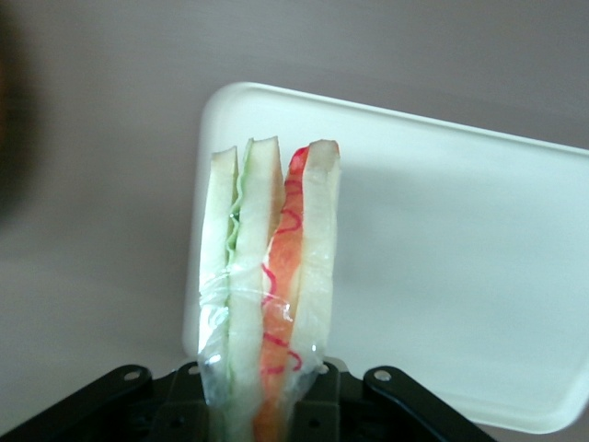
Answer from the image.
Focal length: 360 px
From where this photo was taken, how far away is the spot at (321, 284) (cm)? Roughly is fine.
The z-distance from the camera to the spot at (321, 284) is 11 cm.

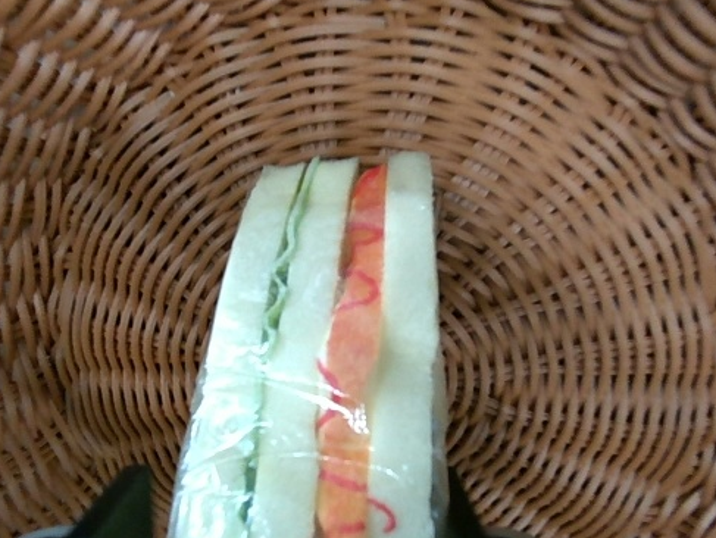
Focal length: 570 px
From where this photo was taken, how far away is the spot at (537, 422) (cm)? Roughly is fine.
The z-distance from the camera to the spot at (537, 422) is 18 cm.

